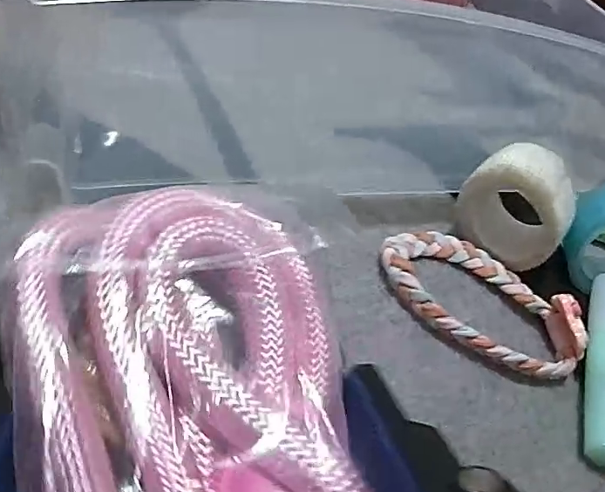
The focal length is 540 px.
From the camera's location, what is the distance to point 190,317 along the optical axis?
0.095 metres

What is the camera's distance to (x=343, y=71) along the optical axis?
14.2cm

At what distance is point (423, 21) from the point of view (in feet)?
0.443

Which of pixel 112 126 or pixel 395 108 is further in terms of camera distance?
pixel 395 108

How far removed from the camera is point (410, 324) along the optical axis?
0.499ft

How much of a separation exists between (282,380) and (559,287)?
5.03 inches

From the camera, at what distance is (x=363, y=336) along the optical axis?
145 millimetres

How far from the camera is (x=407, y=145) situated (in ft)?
0.562

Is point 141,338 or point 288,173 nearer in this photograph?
point 141,338

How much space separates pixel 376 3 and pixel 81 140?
86mm

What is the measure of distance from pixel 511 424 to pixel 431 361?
0.030m

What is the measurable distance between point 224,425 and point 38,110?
0.296 ft

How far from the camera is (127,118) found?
13.2 centimetres

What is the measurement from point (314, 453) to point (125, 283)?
46mm

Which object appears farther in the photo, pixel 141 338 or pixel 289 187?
pixel 289 187

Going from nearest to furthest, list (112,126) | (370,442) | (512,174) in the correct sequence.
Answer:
1. (370,442)
2. (112,126)
3. (512,174)

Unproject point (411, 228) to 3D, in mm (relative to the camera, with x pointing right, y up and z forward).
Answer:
(37, 6, 180)

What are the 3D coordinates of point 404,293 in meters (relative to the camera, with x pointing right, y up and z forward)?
(0.031, -0.014, 0.156)

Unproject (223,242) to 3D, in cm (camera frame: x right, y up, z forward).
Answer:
(-1.6, 0.1, 10.8)

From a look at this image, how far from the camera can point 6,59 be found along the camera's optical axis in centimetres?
10.5

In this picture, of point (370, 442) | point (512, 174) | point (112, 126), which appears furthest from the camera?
point (512, 174)

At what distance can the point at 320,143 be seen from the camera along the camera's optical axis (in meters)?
0.160

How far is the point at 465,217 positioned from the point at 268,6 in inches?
3.75
